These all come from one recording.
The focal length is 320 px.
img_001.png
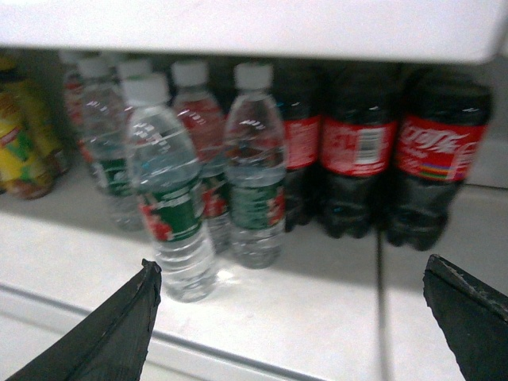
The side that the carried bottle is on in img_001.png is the left.
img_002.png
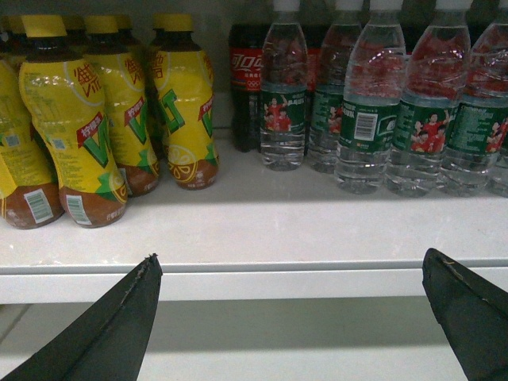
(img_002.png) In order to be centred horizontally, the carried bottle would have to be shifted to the left.
